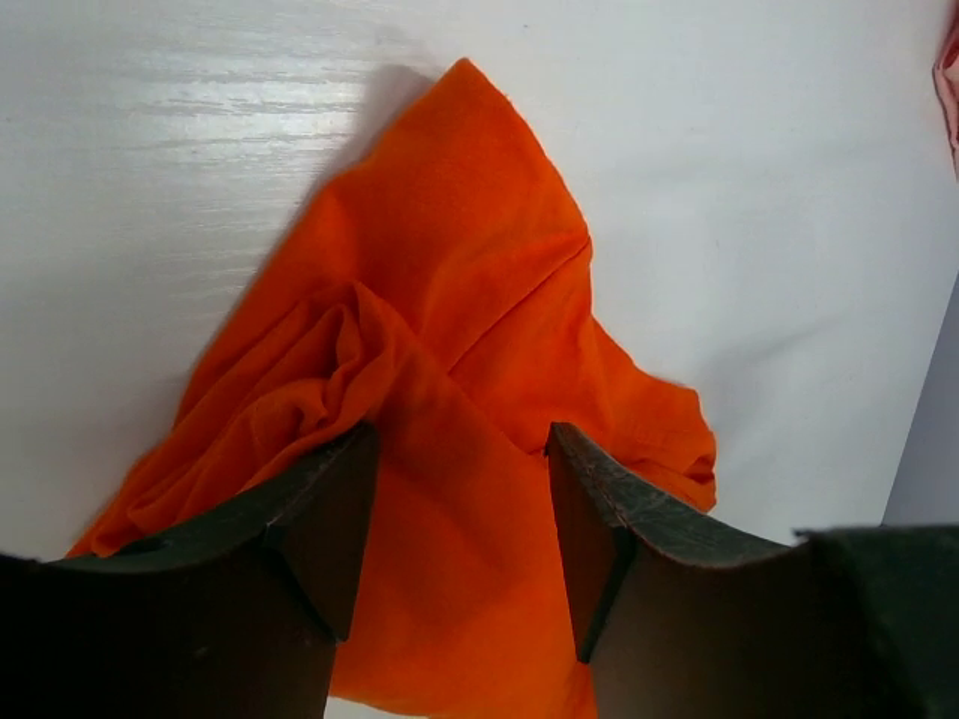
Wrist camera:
distance camera the orange cloth located at (421, 306)
Answer:
146 millimeters
Lateral shift needed to align the end effector with the orange cloth located at (421, 306)?
Answer:
10 millimeters to the left
